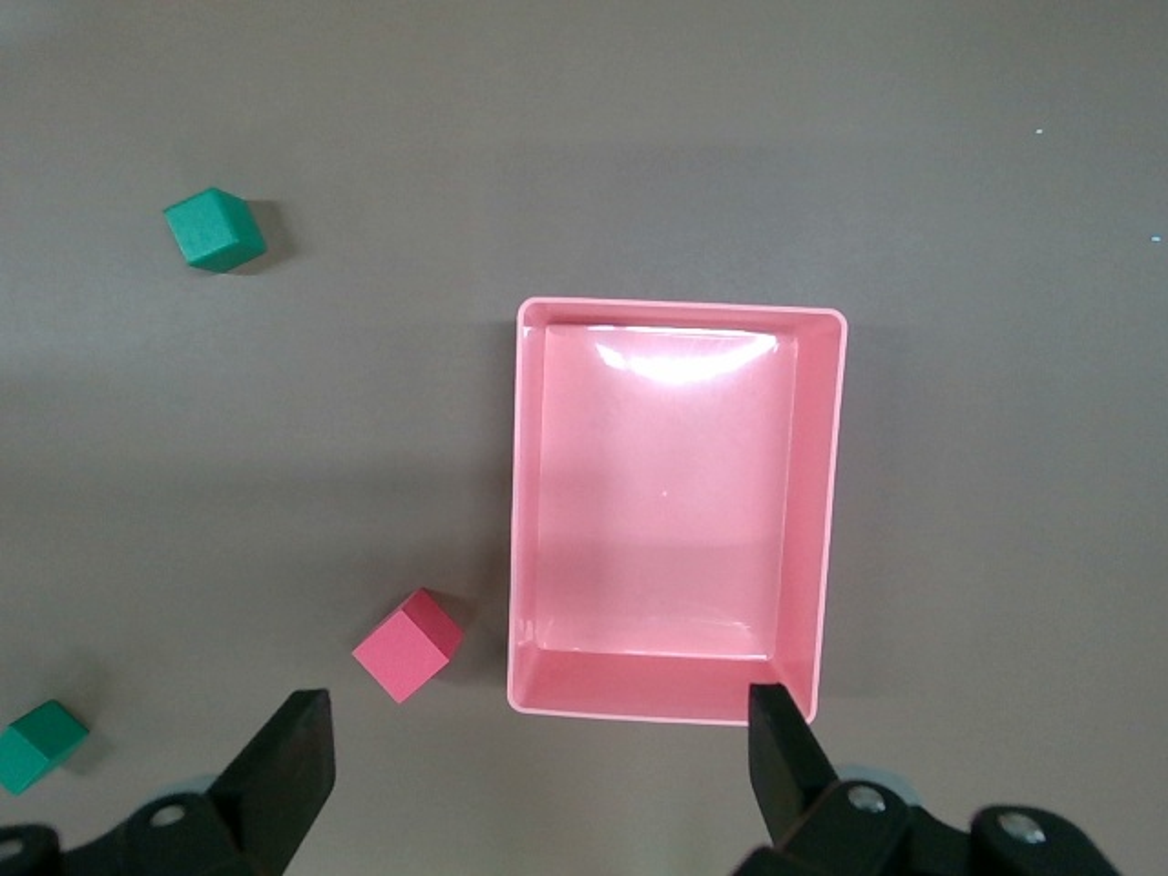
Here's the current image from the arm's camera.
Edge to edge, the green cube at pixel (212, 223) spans six centimetres.
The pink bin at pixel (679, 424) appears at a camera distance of sixty-two centimetres.
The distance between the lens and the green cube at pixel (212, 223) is fifty-seven centimetres.
